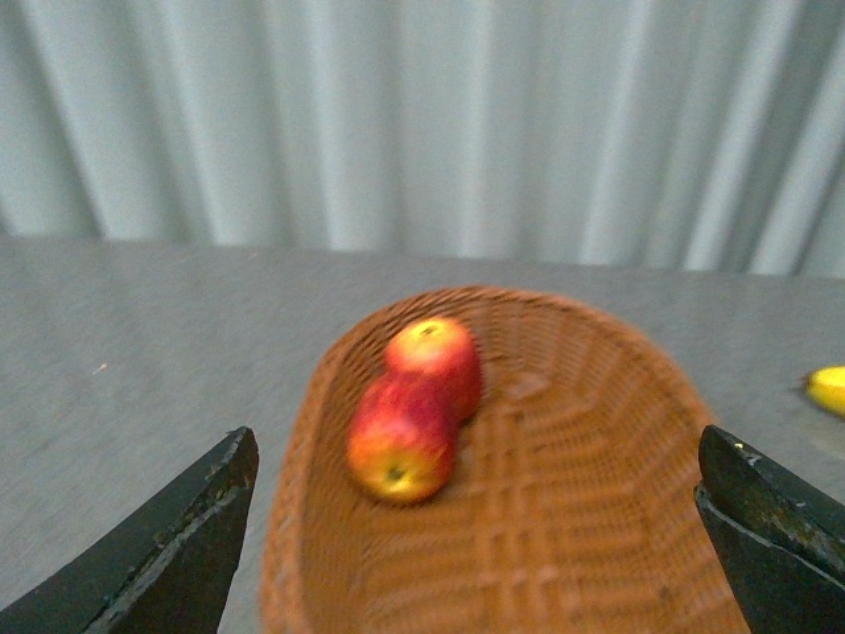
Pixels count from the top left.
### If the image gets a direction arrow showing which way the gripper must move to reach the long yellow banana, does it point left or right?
right

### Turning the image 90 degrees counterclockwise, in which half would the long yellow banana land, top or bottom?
top

